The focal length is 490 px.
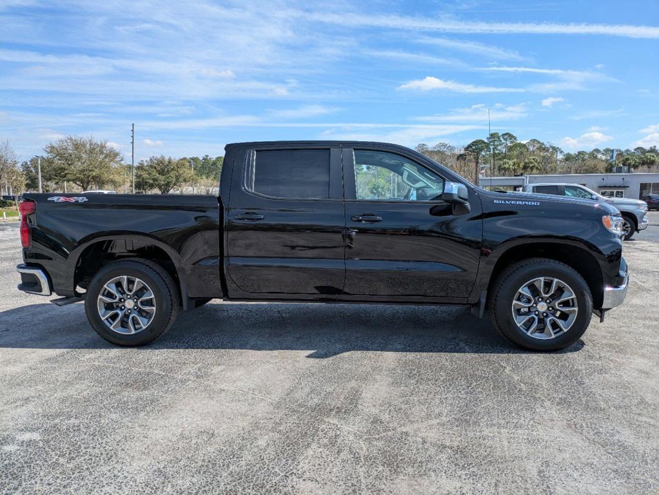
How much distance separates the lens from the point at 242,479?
2561 mm

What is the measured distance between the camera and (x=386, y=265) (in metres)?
4.48

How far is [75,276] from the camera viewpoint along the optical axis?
4848mm

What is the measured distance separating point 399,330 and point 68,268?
333 centimetres

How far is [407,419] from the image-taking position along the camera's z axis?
323 centimetres

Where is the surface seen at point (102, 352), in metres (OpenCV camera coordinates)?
(-2.09, 0.97, 4.56)

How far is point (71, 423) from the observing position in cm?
317

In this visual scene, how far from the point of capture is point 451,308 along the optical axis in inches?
246

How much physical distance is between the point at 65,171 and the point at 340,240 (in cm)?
5261

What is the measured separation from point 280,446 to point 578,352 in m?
3.07

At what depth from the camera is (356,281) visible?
4.52 metres

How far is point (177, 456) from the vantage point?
278cm

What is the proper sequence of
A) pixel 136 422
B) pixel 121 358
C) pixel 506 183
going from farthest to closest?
pixel 506 183
pixel 121 358
pixel 136 422

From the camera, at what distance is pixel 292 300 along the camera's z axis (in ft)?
15.5

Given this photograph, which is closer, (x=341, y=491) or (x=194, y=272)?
(x=341, y=491)

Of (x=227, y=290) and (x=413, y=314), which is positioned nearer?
(x=227, y=290)

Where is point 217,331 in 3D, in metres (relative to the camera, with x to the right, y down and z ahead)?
(-1.18, 0.89, 5.24)

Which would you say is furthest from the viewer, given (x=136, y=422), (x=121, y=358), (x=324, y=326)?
(x=324, y=326)

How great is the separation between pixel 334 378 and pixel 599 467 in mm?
1901

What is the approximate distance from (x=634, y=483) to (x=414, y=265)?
2336 millimetres

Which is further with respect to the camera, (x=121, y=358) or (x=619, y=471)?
(x=121, y=358)

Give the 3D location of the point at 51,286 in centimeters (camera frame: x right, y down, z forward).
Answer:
(-266, 37, 473)

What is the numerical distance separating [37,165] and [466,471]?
62387 mm
